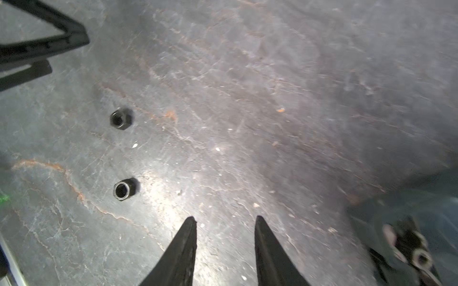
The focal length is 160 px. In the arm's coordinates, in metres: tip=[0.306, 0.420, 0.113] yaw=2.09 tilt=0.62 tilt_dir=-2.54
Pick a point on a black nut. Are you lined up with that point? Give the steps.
Black nut: pixel (120, 118)
Where the gripper would land, going straight down: (228, 194)
Gap right in the picture ≈ -0.140 m
Gap up in the picture ≈ 0.089 m
Picture right, in the arm's axes = (cos(yaw), sin(yaw)) = (cos(2.09), sin(2.09)) = (-0.496, 0.868)
Picture up, in the arm's axes = (-sin(yaw), cos(yaw)) = (-0.868, -0.496)
Move = gap right · picture right + gap up · picture up = -0.140 · (-0.496, 0.868) + 0.089 · (-0.868, -0.496) = (-0.008, -0.166) m
Goal = tip + move = (0.306, 0.420) + (-0.008, -0.166) = (0.298, 0.254) m
Length of the move = √((-0.008)² + (-0.166)²) = 0.166 m
Lined up (within 0.02 m)? 0.166 ≥ 0.02, so no
